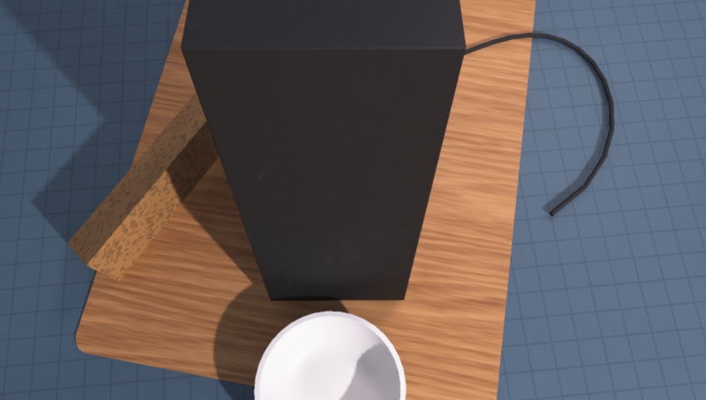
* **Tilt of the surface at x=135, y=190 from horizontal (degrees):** 47°
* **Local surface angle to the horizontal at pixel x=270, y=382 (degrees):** 59°
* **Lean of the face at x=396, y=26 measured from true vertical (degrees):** 79°
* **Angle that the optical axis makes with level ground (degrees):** 72°
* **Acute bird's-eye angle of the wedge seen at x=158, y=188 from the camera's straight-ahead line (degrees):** 33°
